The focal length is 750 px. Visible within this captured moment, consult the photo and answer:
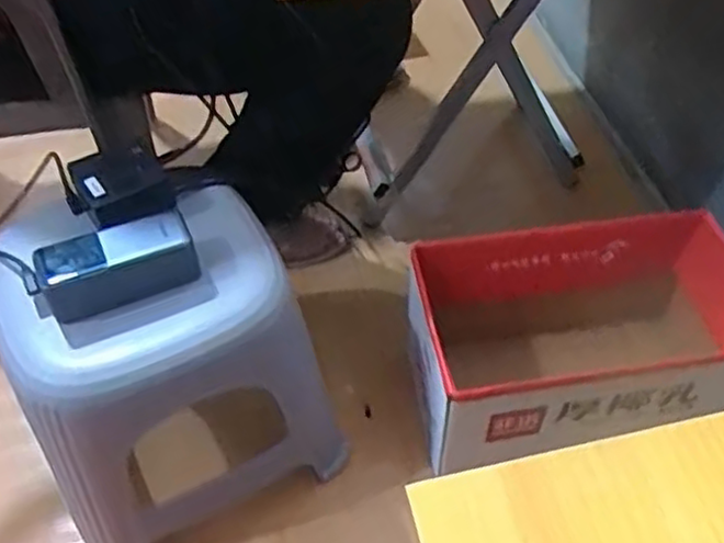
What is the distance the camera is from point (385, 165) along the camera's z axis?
1.24 metres

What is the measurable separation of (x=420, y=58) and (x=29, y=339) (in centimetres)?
97.1

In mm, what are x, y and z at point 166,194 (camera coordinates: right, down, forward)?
(-185, -73, 726)

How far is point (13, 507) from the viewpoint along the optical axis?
0.86m

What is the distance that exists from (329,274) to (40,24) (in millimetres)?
494

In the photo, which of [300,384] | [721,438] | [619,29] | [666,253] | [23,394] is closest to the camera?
[721,438]

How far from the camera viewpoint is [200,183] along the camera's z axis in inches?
30.60

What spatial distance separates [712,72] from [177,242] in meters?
0.80

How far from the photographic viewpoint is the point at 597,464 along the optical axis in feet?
1.17

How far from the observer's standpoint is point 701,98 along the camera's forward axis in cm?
106.8

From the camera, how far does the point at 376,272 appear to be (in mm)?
1073

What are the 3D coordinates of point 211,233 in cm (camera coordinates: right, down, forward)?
(-14.4, -3.7, 73.1)

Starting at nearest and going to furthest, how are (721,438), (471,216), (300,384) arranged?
(721,438), (300,384), (471,216)

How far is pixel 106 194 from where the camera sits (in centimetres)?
68.2

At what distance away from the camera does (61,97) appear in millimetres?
810

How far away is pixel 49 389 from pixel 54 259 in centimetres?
10.7

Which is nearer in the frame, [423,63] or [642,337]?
[642,337]

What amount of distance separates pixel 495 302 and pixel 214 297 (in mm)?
415

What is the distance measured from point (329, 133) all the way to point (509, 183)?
516 mm

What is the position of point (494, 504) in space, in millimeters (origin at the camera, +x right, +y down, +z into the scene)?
(62, 108, 343)

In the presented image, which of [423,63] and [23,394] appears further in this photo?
[423,63]

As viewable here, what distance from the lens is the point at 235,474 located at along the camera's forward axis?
0.78 metres
